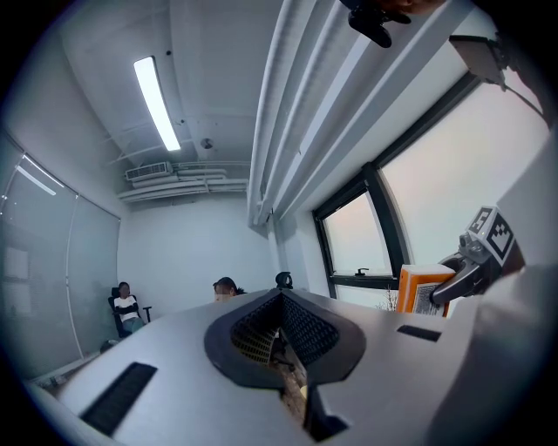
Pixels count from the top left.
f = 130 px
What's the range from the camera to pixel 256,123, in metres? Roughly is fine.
roughly 0.68 metres

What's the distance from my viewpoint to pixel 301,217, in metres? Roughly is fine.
roughly 1.63 metres

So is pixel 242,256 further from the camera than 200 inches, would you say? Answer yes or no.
no

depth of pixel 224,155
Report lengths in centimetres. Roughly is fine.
roughly 222 centimetres

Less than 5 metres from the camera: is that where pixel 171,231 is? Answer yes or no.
yes

